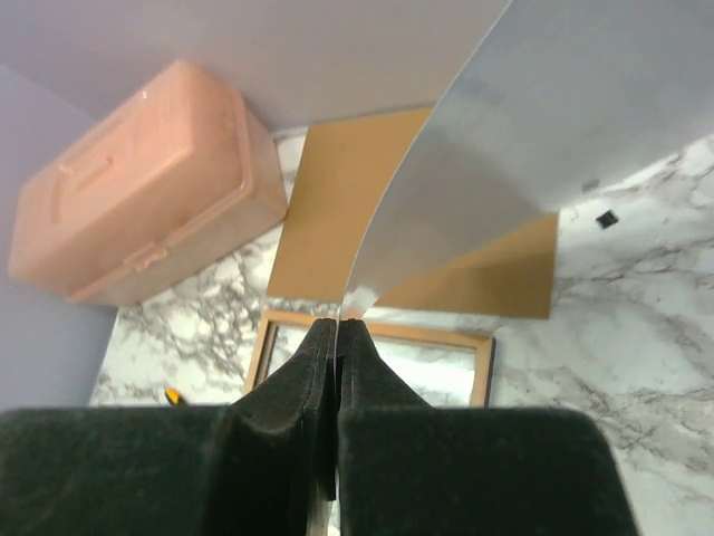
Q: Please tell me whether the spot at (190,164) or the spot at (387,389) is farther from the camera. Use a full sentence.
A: Checking the spot at (190,164) against the spot at (387,389), the farther from the camera turns out to be the spot at (190,164).
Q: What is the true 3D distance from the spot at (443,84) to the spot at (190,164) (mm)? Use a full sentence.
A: Between the spot at (443,84) and the spot at (190,164), the distance is 352 millimetres.
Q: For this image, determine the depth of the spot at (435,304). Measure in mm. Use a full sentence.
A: From the viewpoint of this photo, the spot at (435,304) is 540 millimetres away.
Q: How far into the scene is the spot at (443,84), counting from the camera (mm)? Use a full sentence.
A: The camera sees the spot at (443,84) at a depth of 592 millimetres.
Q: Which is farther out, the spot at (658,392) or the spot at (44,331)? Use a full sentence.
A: In terms of distance to the camera, between the spot at (658,392) and the spot at (44,331) the larger belongs to the spot at (44,331).
